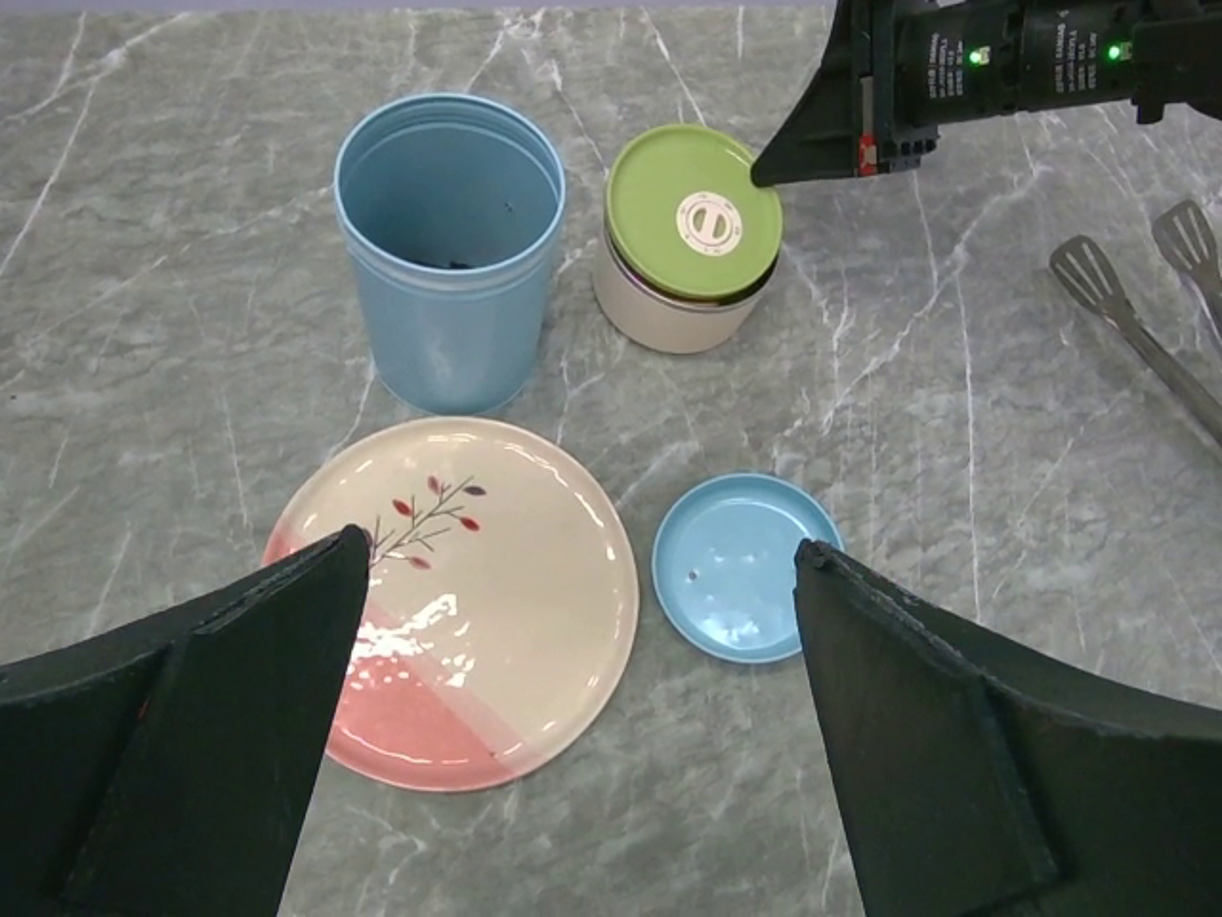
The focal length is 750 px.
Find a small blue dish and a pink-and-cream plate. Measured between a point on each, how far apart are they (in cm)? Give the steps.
Small blue dish: at (728, 543), depth ≈ 46.1 cm
Pink-and-cream plate: at (499, 629), depth ≈ 42.2 cm
Offset across the image ≈ 14.2 cm
Depth offset = 46.1 − 42.2 = 3.9 cm
Total distance = √(offset across the image² + depth offset²) = √(14.2² + 3.9²) = 14.7 cm
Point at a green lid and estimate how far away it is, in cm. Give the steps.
Position in the image: (694, 228)
Edge pixels: (640, 135), (742, 289)
Span in the image = √((742 − 640)² + (289 − 135)²) = 185 px
Real span ≈ 11.6 cm
Depth = focal length × real span / span in the image = 750 × 11.6 / 185 = 47.0 cm
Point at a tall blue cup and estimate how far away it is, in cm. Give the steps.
Position in the image: (447, 180)
Edge pixels: (449, 94), (449, 413)
Span in the image = 413 − 94 = 319 px
Real span ≈ 17.8 cm
Depth = focal length × real span / span in the image = 750 × 17.8 / 319 = 41.8 cm
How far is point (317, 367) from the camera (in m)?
0.46
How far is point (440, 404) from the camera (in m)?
0.46
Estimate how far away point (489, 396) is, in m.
0.46
